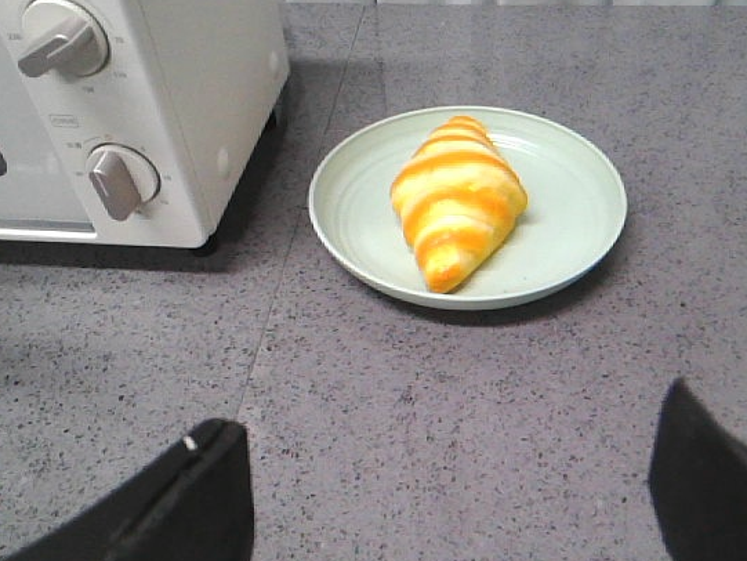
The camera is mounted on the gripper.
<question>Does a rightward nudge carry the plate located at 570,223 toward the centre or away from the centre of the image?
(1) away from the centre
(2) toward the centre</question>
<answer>(1)</answer>
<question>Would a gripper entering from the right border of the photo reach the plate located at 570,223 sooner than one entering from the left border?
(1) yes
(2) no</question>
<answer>(1)</answer>
